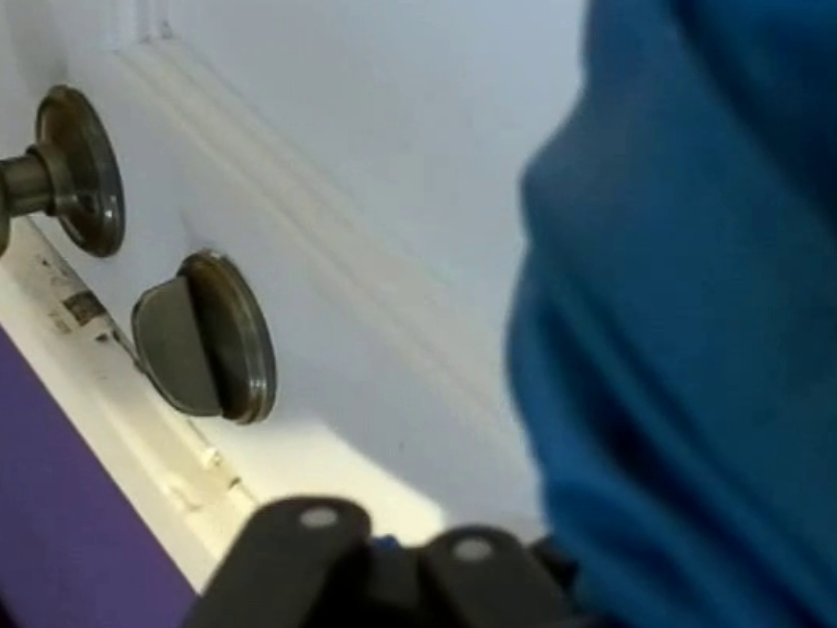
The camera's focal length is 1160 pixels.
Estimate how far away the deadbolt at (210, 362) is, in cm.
40.9
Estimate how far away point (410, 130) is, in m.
0.325
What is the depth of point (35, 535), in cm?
69.8
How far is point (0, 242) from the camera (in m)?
0.445
